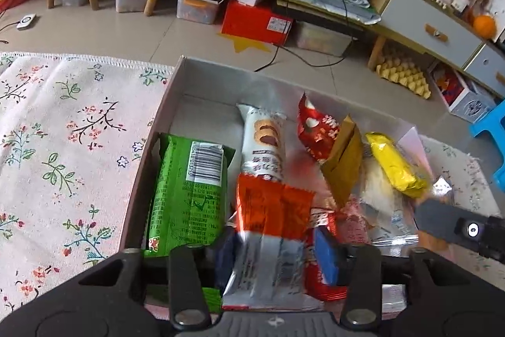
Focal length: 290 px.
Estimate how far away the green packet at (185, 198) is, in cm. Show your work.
Actual span ≈ 4.2 cm
Edge pixels: (154, 194), (226, 205)
Span in the image = √((226 − 154)² + (205 − 194)²) = 73 px
Distance = focal length × actual span ÷ span in the image = 290 × 4.2 ÷ 73 = 16.7 cm
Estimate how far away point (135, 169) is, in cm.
20.1
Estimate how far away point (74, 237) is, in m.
0.16
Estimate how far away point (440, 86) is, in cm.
121.9
